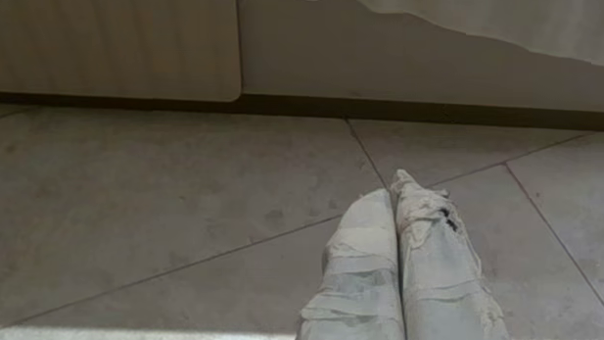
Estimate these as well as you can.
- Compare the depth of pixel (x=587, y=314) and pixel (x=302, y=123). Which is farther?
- pixel (x=302, y=123)
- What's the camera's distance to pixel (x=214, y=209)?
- about 87.4 cm
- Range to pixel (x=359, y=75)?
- about 90.5 cm
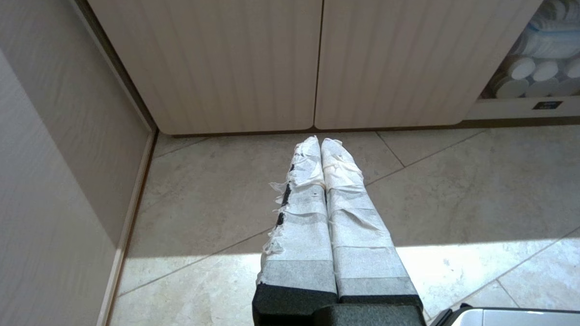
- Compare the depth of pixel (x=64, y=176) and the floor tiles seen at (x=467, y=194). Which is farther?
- the floor tiles seen at (x=467, y=194)
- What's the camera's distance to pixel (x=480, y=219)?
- about 78.6 cm
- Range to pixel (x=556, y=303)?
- about 67.3 cm
